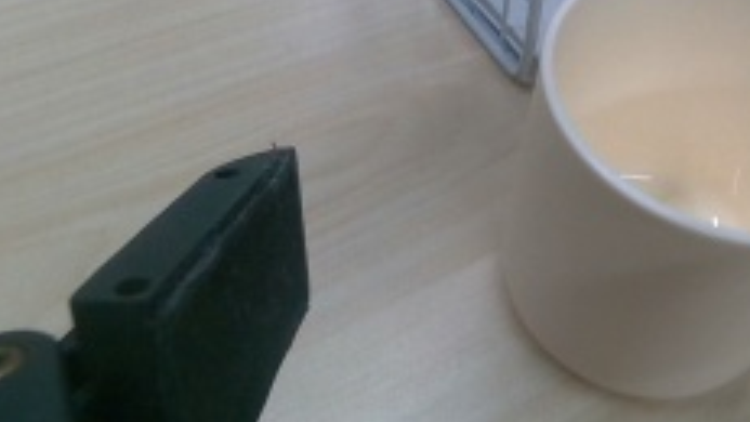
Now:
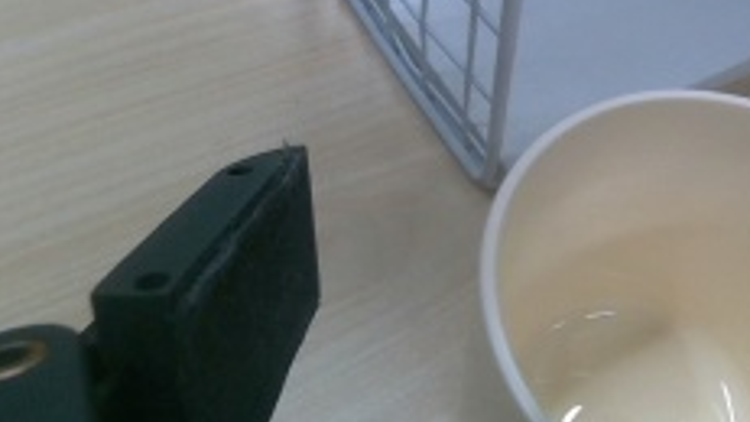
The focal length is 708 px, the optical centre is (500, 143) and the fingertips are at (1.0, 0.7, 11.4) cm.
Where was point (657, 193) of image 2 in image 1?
[676, 54]
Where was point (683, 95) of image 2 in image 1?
out of view
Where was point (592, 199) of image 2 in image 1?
[621, 54]
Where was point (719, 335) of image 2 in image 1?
[729, 188]
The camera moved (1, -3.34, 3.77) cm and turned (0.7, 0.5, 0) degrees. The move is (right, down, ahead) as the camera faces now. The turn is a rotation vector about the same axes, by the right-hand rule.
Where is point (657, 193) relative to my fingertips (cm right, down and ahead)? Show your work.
Match in image 1: (676, 54)
Lens distortion: small
With the camera's turn undone = (676, 54) rotated by (-0.7, -0.5, 0) degrees = (669, 63)
Shift in y = 63 - 193 = -130 px
Pixels from centre = 63 - 143 = -80 px
Depth = (focal length · move down - pixels from centre · move ahead) / shift = (708 · (-3.34) - (-80) · 3.77) / (-130) = (-2364.72 - (-301.6)) / (-130) = -2063.12 / (-130) = 15.9 cm
Right of the camera = (x - centre x) · depth / focal length = (657 - 500) · 15.9 / 708 = 3.5 cm
Down from the camera = (y - centre y) · depth / focal length = (193 - 143) · 15.9 / 708 = 1.1 cm
Offset = (right, down, depth) - fingertips = (3.5, 1.1, 15.9) - (1.0, 0.7, 11.4) = (2.5, 0.4, 4.5) cm
Between the fingers? no
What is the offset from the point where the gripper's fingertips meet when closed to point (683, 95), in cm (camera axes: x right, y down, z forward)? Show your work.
Match in image 1: out of view, so can't triangulate
Estimated depth ≈ 13.4 cm
Right of the camera = (x - centre x) · depth / focal length = (683 - 500) · 13.4 / 708 = 3.5 cm
Down from the camera = (y - centre y) · depth / focal length = (95 - 143) · 13.4 / 708 = -0.9 cm
Offset = (right, down, depth) - fingertips = (3.5, -0.9, 13.4) - (1.0, 0.7, 11.4) = (2.5, -1.6, 2.0) cm
Between the fingers? no
